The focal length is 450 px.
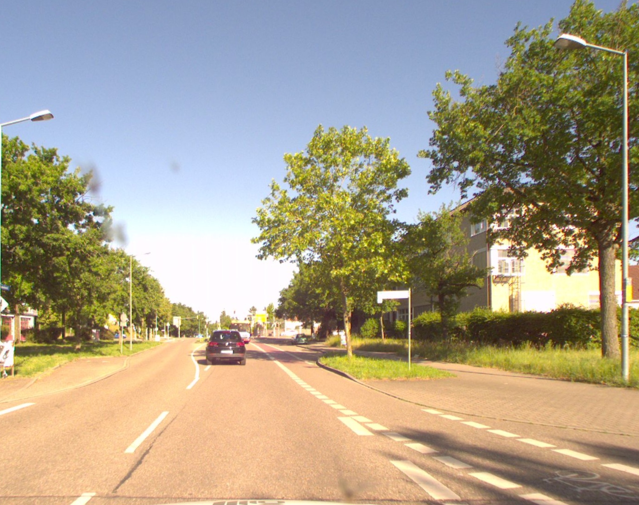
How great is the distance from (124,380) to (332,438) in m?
9.68

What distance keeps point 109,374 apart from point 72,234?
23.5 ft

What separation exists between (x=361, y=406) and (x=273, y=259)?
11526 millimetres

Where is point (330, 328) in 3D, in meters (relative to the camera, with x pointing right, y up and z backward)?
(1.31, -11.44, -68.45)

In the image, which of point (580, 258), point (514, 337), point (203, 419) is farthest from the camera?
point (514, 337)

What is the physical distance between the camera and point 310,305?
59.1 metres

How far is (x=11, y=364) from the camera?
42.4ft

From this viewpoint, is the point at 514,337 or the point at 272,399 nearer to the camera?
the point at 272,399

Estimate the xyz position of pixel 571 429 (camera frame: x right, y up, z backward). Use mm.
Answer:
(3967, -2841, -7647)

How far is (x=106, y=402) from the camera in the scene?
9148 mm

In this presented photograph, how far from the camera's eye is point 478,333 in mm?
30133

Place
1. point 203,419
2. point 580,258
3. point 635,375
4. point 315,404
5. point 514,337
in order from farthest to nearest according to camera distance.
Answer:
point 514,337 > point 580,258 > point 635,375 > point 315,404 > point 203,419

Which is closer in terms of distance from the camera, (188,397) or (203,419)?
(203,419)

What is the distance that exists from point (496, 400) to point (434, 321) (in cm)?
2440

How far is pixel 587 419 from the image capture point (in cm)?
835

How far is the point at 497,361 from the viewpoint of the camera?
60.3 feet

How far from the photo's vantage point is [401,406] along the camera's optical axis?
9581mm

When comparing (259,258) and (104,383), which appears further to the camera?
(259,258)

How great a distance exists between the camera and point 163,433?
20.6 feet

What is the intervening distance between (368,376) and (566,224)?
9.40m

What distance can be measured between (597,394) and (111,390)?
11670mm

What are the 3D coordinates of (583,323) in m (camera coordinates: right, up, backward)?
(11.67, -3.37, -22.51)

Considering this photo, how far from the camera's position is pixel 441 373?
1510 centimetres
